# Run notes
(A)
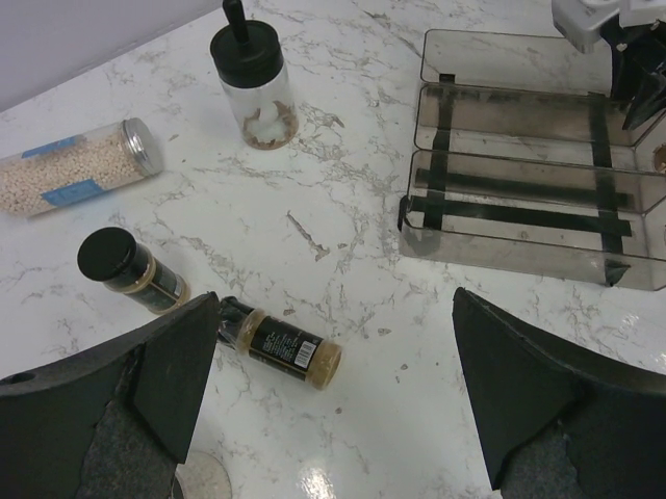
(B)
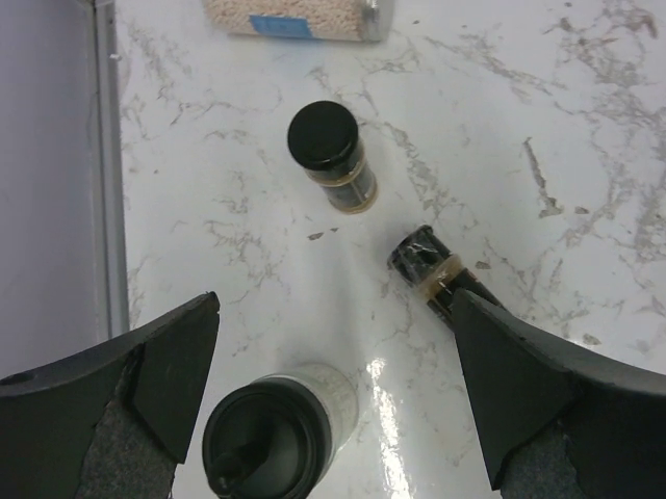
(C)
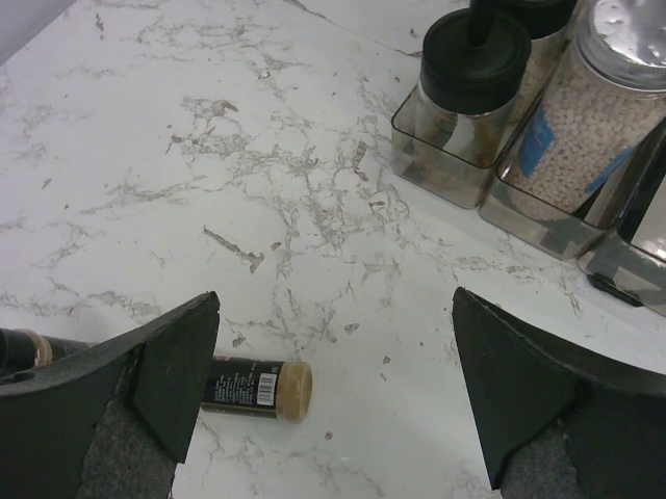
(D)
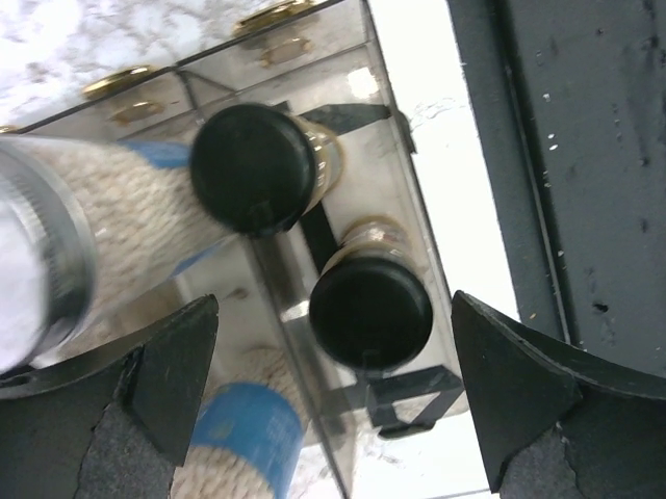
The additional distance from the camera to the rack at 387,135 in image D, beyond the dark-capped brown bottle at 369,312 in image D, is 8.9 cm.
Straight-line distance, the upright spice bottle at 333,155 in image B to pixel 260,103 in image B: 16.9 cm.
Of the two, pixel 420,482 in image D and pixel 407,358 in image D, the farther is pixel 420,482 in image D.
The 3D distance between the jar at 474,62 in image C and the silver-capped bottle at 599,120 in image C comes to 7.2 cm.
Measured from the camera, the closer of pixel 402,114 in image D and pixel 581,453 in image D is pixel 581,453 in image D.
